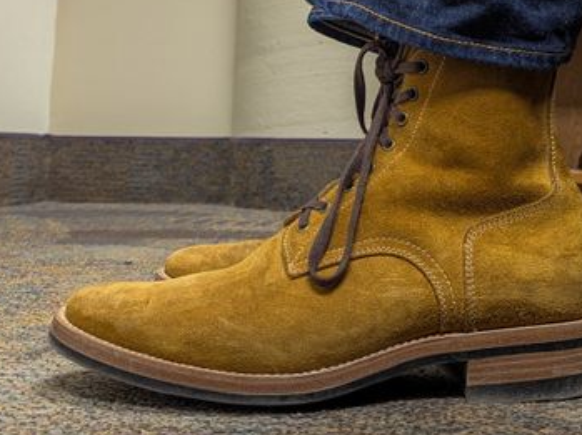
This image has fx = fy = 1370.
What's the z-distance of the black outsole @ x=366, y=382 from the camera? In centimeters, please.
Close to 87.7 cm.
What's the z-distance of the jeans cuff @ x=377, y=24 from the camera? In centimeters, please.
Close to 88.3 cm.
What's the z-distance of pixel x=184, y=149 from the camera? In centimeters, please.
Close to 257.7 cm.
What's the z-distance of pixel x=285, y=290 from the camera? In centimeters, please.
Close to 87.4 cm.
